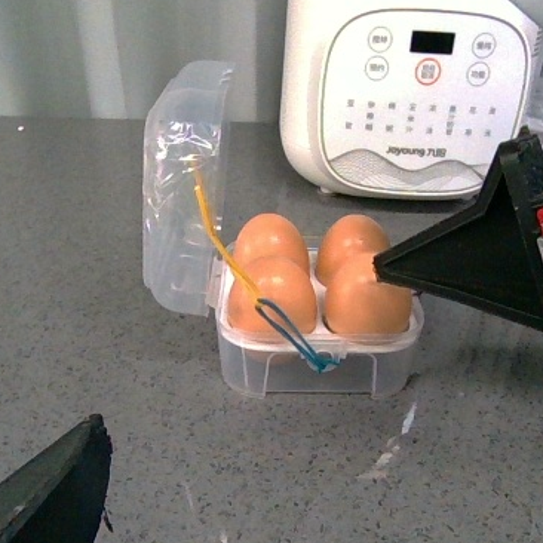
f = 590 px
### Tell me which way, left or right, the TCP should go for the white cooker located at 417,37.
Right.

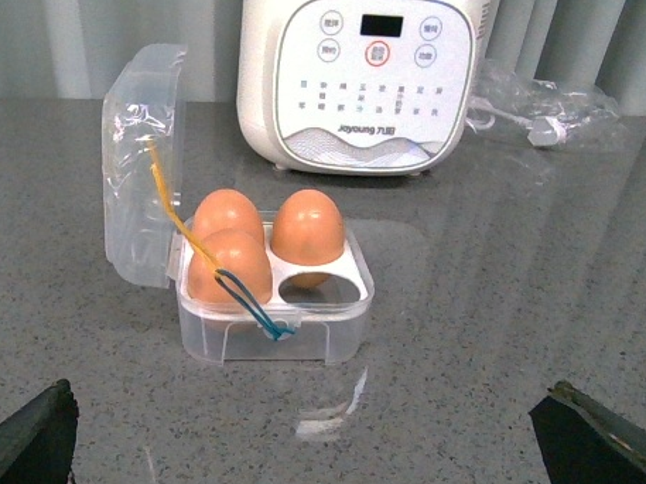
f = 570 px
### Tell me which way, left or right, the TCP should go for the white joyoung appliance located at 369,77.
Right.

